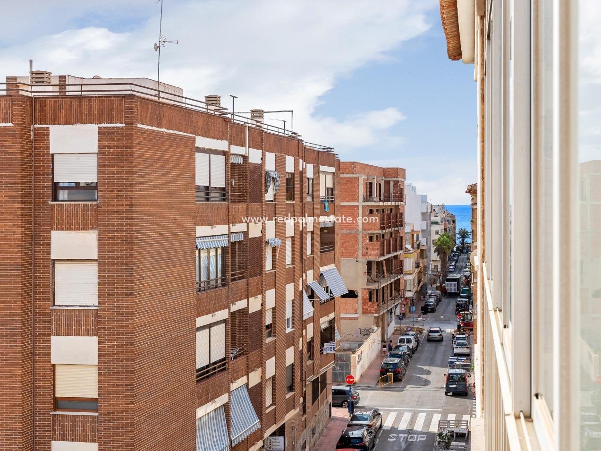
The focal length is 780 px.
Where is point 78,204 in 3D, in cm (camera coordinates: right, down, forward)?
(-587, -55, 2068)

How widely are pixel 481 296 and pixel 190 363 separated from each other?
13503mm

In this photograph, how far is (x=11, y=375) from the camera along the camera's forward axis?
66.8 feet

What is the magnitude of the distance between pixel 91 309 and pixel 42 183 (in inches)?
141

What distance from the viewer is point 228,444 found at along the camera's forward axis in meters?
25.6

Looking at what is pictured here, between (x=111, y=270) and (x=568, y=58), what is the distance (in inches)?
776

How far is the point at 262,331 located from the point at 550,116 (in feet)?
93.1

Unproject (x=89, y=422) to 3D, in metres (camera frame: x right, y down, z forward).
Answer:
(-5.55, 5.19, 20.69)

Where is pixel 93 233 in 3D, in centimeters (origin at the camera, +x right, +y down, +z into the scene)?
(-546, 20, 2062)

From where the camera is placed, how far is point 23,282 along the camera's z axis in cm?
2048

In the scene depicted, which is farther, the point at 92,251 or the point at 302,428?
the point at 302,428

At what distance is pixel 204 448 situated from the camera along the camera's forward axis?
24.2 m

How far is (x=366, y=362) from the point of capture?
56.8 meters

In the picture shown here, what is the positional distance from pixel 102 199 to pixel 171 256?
297 centimetres

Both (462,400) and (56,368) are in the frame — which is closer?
(56,368)

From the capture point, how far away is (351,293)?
6231 cm

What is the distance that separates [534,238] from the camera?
2.85m

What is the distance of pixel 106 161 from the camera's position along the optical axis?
67.0 feet

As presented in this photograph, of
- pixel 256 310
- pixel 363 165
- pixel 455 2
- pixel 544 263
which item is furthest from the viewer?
pixel 363 165

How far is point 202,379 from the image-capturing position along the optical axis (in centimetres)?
2472

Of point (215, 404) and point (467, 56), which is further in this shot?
point (215, 404)

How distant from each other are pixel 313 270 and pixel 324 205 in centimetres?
403

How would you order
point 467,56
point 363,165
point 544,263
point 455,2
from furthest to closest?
point 363,165 → point 467,56 → point 455,2 → point 544,263
